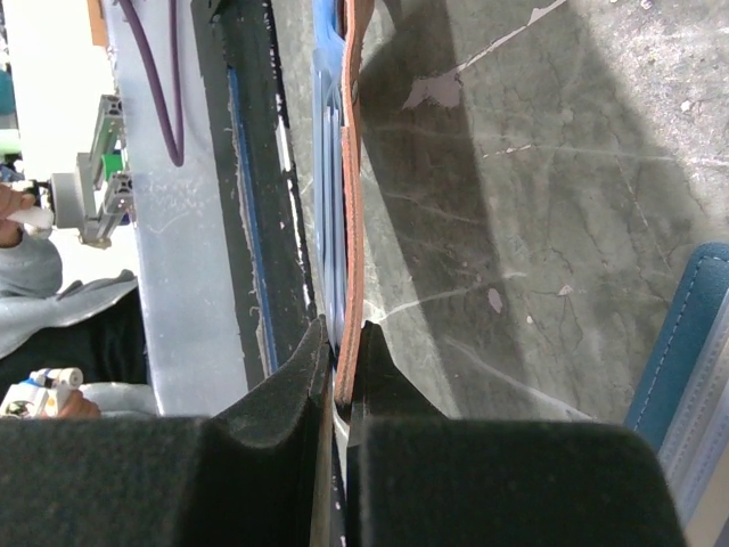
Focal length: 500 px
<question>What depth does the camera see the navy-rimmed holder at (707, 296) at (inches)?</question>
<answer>4.5</answer>
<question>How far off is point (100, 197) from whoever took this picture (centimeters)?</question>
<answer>90.4</answer>
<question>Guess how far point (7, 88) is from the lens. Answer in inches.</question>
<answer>89.5</answer>
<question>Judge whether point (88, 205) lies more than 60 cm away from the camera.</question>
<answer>yes</answer>
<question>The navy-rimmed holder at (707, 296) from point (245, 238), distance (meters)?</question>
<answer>0.292</answer>
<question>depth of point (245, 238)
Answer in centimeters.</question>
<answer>35.4</answer>
